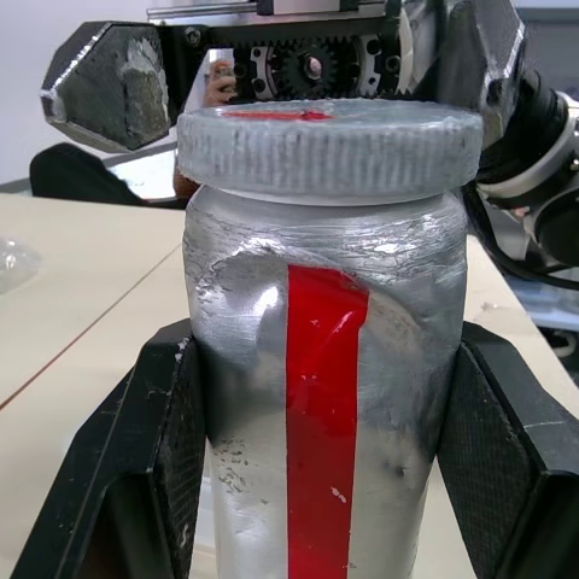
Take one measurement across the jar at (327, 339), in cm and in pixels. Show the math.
Physical span ≈ 4.3 cm
Edge pixels: (197, 339), (458, 339)
Apparent span = 458 − 197 = 261 px
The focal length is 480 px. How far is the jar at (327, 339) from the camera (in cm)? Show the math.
Distance from the camera = focal length × physical span / apparent span = 480 × 4.3 / 261 = 7.9 cm
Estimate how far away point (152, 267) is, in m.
0.50
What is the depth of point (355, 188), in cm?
6.2
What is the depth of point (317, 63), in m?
0.14
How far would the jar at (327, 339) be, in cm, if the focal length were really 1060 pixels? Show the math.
Distance from the camera = focal length × physical span / apparent span = 1060 × 4.3 / 261 = 17.5 cm
